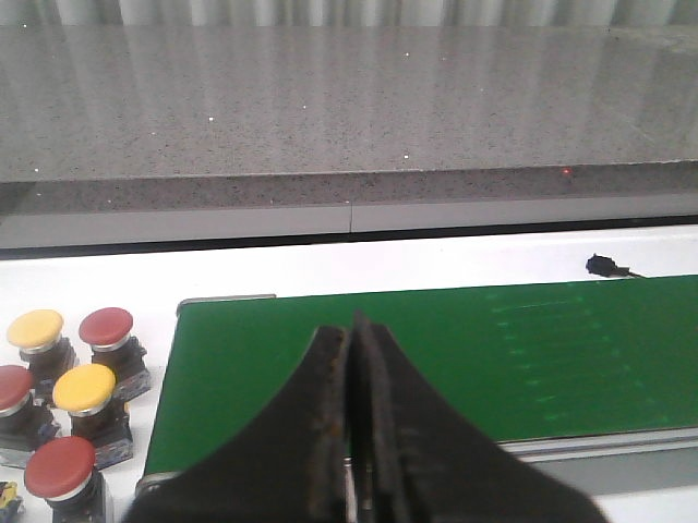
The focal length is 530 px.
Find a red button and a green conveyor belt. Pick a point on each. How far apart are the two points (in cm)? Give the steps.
Red button: at (105, 327), depth ≈ 40.8 cm
Green conveyor belt: at (549, 360), depth ≈ 39.6 cm
Gap across the image ≈ 33.3 cm
Depth gap = 40.8 − 39.6 = 1.2 cm
Total distance = √(gap across the image² + depth gap²) = √(33.3² + 1.2²) = 33.3 cm
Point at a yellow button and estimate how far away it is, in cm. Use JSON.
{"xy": [85, 386], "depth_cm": 36.3}
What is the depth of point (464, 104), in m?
0.73
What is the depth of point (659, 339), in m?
0.41
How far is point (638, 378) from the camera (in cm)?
38.2
